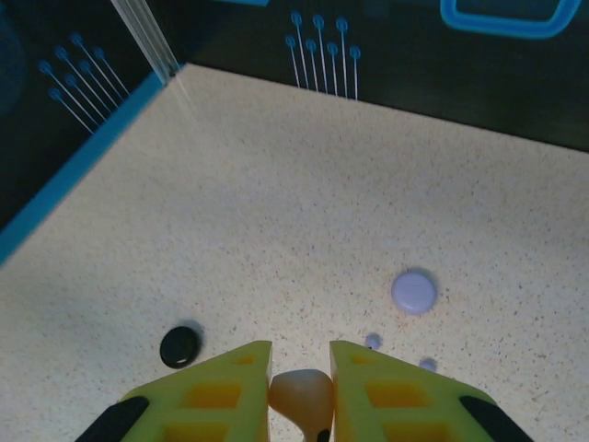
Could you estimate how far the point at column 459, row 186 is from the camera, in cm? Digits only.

48.0

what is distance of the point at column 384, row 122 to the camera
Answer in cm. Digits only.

55.9

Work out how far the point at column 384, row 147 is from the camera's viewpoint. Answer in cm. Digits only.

53.5

